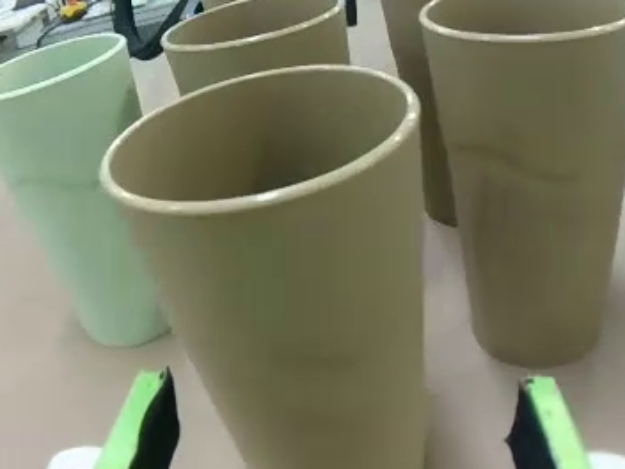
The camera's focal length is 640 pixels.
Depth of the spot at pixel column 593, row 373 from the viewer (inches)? About 10.8 in.
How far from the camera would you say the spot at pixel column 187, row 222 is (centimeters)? About 14.0 cm.
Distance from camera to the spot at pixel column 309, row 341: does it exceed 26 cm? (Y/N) N.
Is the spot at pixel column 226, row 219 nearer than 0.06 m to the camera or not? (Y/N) N.
